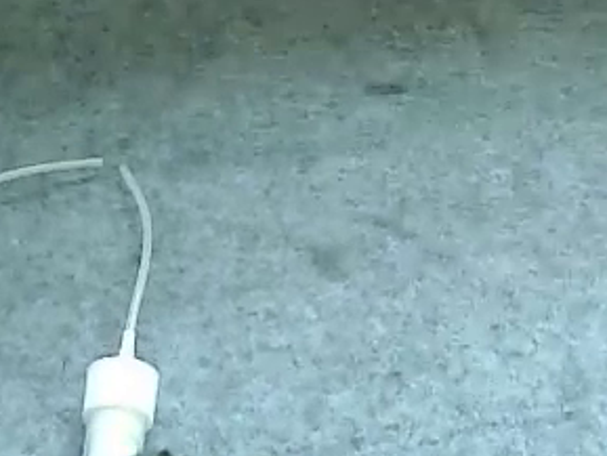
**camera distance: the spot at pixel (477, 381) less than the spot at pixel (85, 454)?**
no

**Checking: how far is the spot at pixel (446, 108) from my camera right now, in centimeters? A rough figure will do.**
~42 cm

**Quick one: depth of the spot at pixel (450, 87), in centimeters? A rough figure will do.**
~44 cm

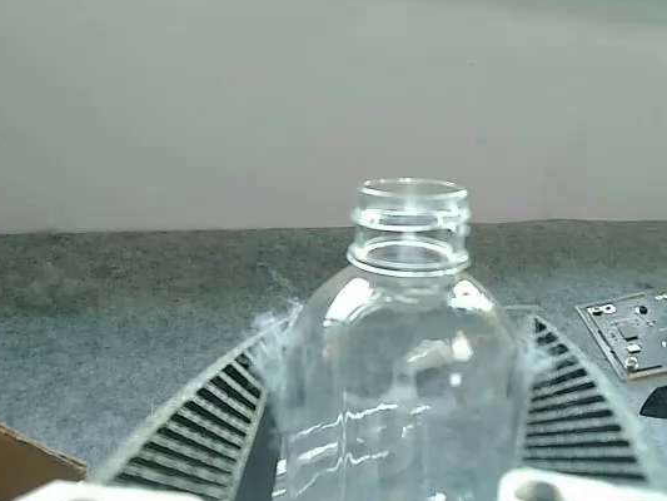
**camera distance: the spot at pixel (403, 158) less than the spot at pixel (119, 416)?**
no

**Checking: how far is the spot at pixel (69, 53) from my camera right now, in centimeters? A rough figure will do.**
~38 cm

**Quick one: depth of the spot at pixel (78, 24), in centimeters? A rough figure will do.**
~37 cm

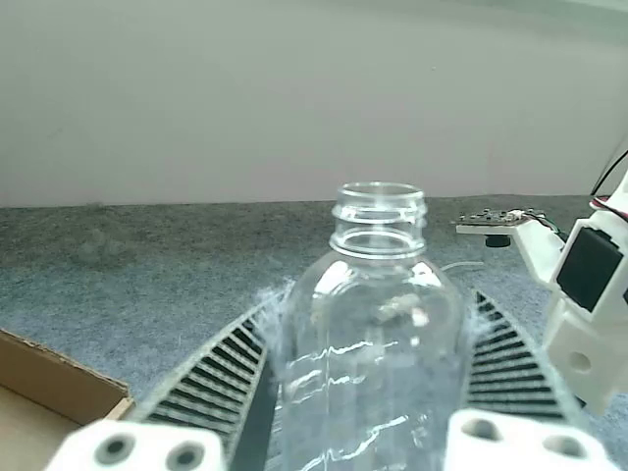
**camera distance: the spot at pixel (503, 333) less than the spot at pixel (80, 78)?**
yes

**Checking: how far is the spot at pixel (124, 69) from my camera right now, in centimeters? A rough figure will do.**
~38 cm

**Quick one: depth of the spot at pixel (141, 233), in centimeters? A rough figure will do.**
~40 cm

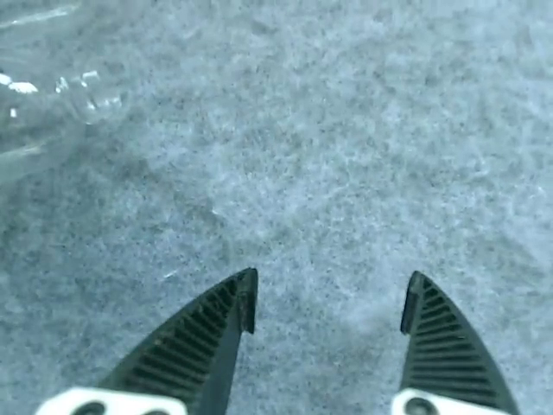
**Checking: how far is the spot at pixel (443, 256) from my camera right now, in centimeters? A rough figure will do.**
~14 cm

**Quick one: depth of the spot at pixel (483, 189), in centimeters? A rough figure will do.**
~14 cm

